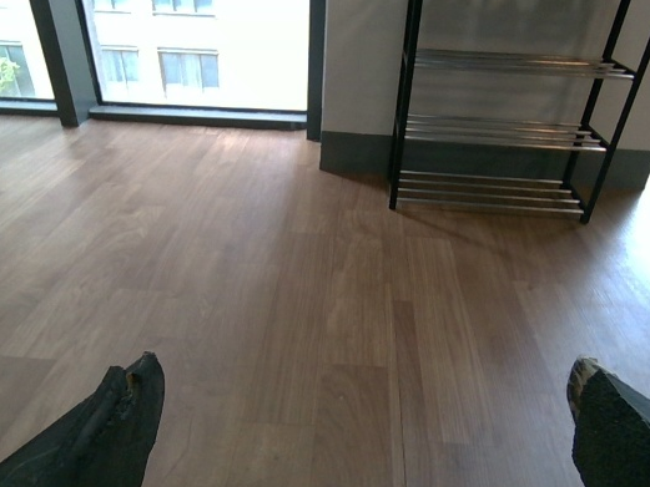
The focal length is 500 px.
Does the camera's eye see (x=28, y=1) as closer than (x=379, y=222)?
No

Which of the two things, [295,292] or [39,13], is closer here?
[295,292]

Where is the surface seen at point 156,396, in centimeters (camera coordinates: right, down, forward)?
(-3.2, 2.9, 9.2)

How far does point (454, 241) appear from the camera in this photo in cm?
111.4

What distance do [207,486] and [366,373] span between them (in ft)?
0.93

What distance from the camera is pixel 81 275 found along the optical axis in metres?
0.98

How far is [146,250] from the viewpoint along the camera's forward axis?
1070 mm

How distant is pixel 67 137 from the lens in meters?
1.71

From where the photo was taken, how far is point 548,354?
2.630ft

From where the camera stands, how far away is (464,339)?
82.7cm

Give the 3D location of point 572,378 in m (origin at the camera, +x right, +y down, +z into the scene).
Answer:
(0.048, 0.026, 0.096)

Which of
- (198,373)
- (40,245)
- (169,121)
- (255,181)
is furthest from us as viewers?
(169,121)

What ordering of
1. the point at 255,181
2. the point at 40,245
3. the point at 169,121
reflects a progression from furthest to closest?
the point at 169,121
the point at 255,181
the point at 40,245

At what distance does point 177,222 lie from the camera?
1.19m

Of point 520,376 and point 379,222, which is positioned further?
point 379,222

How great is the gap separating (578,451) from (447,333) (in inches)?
30.47

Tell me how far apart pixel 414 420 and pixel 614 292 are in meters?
0.53

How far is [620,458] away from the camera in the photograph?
8.2cm

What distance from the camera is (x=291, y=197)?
51.78 inches

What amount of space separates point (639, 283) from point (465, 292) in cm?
35.2

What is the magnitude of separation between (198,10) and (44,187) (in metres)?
0.79

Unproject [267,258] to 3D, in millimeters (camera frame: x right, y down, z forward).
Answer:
(-121, 32, 1048)

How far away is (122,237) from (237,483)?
704 mm
